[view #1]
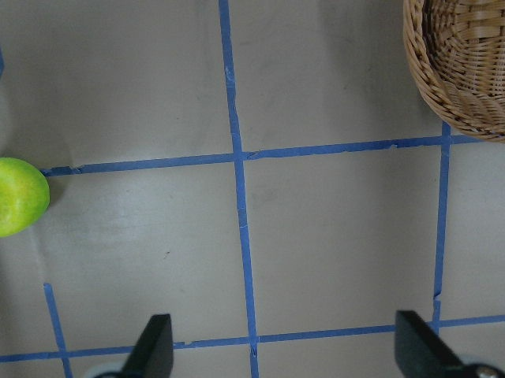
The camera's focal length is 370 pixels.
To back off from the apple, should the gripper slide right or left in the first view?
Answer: right
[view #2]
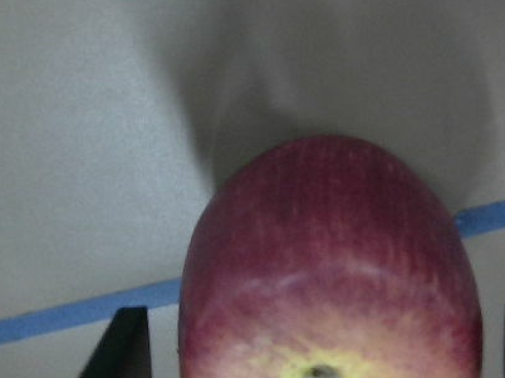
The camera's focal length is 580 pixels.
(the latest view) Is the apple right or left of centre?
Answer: right
